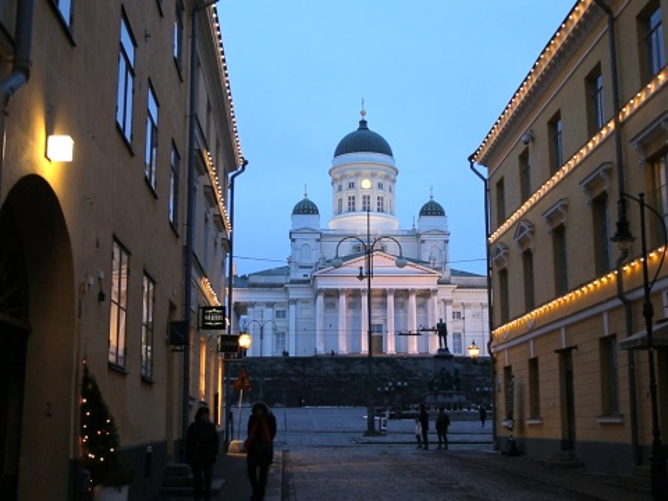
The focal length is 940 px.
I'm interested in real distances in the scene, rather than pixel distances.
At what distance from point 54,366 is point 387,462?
17.4 m

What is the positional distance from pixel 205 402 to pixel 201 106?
30.3 ft

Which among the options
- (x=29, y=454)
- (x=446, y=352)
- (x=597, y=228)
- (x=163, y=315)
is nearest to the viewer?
(x=29, y=454)

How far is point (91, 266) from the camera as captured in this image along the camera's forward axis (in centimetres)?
1173

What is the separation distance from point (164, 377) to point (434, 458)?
1208 centimetres

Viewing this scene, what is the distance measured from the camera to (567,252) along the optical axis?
81.8ft

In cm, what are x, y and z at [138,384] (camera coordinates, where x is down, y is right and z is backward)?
(221, -321, -1553)

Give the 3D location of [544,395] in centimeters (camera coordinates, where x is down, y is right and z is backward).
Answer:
(420, 609, -2692)

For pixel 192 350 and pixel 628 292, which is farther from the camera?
pixel 192 350

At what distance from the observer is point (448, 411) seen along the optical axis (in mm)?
59005

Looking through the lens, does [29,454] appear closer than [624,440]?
Yes

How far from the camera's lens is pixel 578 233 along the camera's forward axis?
23.7m

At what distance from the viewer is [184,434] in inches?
747

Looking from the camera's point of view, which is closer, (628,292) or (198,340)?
(628,292)

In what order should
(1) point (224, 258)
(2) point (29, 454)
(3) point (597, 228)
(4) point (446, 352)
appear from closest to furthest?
(2) point (29, 454) → (3) point (597, 228) → (1) point (224, 258) → (4) point (446, 352)

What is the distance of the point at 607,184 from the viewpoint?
21.4 metres

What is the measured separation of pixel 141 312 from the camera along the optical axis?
1584cm

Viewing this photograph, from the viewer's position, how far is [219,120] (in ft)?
104

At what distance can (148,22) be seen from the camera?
1629 cm

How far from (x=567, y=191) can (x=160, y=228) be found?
37.8 feet

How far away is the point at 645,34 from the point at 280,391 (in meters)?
63.5

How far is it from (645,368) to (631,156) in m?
4.54

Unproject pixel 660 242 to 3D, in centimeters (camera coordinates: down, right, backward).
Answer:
(-15, 659, -1874)
